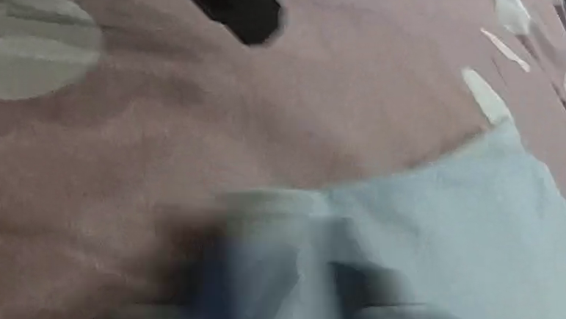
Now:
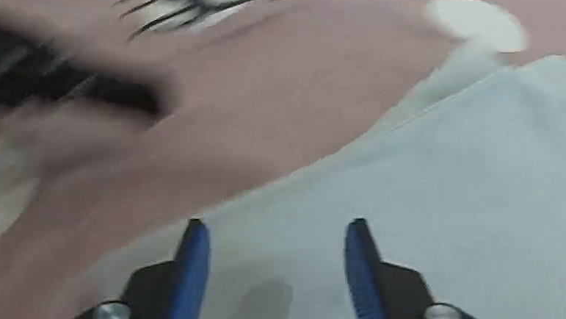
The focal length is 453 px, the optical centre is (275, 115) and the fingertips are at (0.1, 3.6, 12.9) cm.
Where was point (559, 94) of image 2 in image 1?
[549, 192]
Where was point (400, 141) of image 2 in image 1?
[474, 177]
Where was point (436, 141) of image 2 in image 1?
[494, 189]
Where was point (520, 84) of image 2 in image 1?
[535, 171]
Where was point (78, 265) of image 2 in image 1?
[135, 187]
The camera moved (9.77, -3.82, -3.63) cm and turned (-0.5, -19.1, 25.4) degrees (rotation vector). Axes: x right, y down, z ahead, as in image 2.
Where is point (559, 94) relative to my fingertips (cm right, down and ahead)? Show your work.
In image 1: (549, 192)
Lens distortion: too large to triangulate
Estimated depth ≈ 22.2 cm
Right of the camera ≈ 16.3 cm
Down from the camera ≈ -1.2 cm
Offset = (right, down, depth) - fingertips = (16.3, -1.2, 22.2) - (0.1, 3.6, 12.9) = (16.2, -4.8, 9.3) cm
Would the fingertips close on that exact spot? no
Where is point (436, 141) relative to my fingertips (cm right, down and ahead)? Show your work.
In image 1: (494, 189)
Lens distortion: too large to triangulate
Estimated depth ≈ 19.1 cm
Right of the camera ≈ 7.1 cm
Down from the camera ≈ 1.2 cm
Offset = (right, down, depth) - fingertips = (7.1, 1.2, 19.1) - (0.1, 3.6, 12.9) = (7.0, -2.4, 6.2) cm
Would the fingertips close on that exact spot? no
